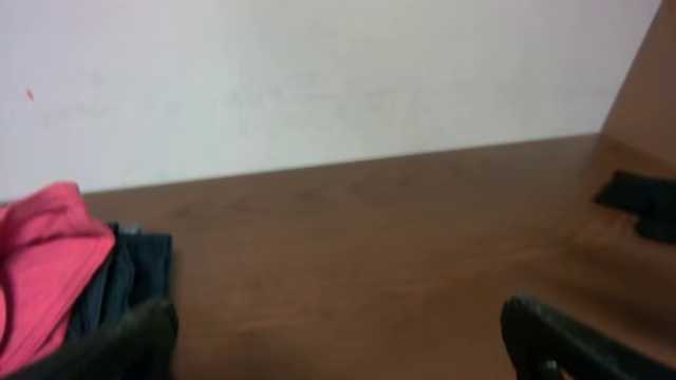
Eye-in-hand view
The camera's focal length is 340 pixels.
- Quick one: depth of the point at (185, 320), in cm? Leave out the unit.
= 37
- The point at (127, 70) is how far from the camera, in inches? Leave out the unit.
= 19
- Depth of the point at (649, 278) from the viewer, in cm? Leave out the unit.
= 48
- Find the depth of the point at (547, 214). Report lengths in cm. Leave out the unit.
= 59
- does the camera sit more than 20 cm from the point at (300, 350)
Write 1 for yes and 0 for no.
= 1
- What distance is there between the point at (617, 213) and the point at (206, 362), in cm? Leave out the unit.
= 70
